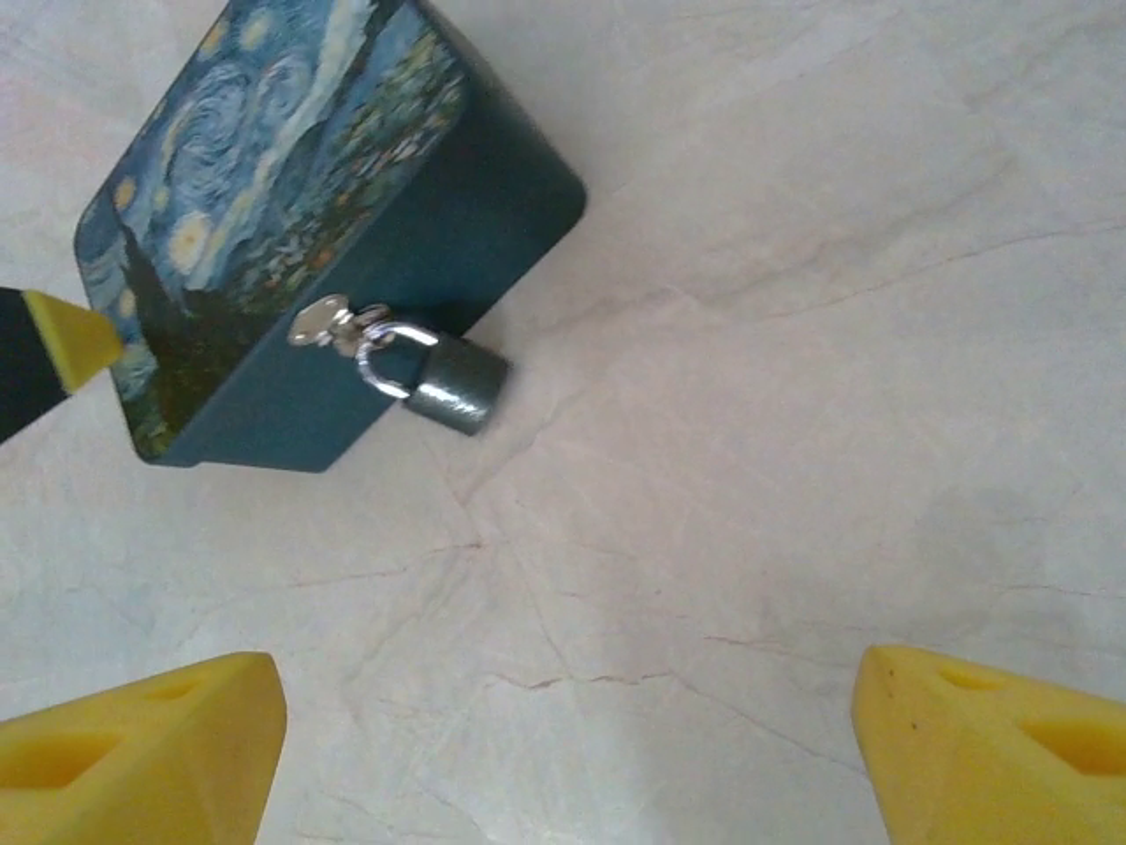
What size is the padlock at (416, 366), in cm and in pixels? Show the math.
Real span ≈ 5.0 cm
Edge pixels: (362, 344), (496, 400)
Span in the image = sqrt((496 - 362)^2 + (400 - 344)^2) = 145 px
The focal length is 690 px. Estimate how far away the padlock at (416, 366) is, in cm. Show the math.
Distance from the camera = focal length * real span / span in the image = 690 * 5.0 / 145 = 23.8 cm
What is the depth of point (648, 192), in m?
0.238
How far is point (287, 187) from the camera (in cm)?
21.7
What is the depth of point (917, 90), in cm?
19.8
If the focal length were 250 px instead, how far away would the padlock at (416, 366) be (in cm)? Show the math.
Distance from the camera = focal length * real span / span in the image = 250 * 5.0 / 145 = 8.6 cm
